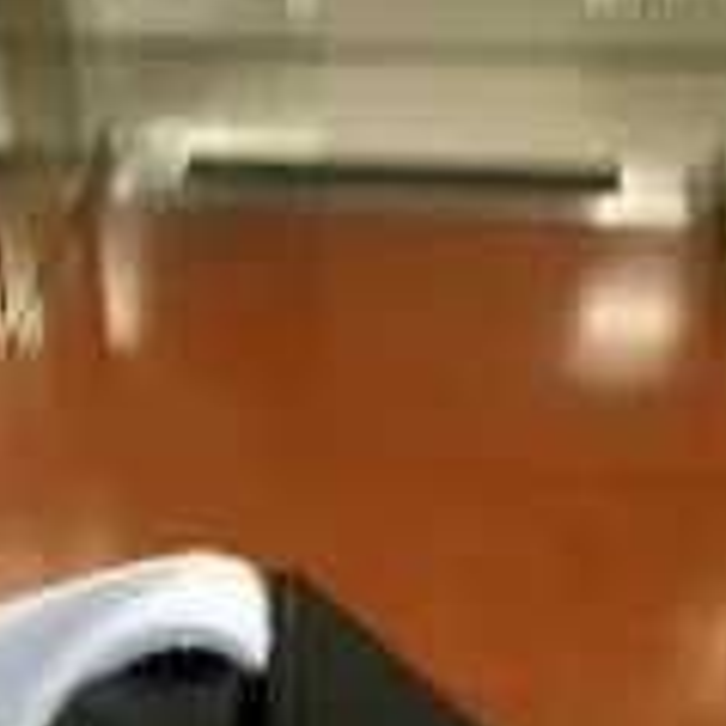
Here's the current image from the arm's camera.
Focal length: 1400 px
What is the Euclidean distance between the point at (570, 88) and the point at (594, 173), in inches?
3.4 in or so.
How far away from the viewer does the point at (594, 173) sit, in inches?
It's about 51.0 in away.
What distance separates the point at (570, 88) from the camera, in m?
Maybe 1.258 m.
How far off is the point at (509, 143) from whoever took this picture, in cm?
It's roughly 129.7 cm from the lens.
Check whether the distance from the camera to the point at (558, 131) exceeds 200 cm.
No
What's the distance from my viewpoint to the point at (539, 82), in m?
It's roughly 1.260 m from the lens.
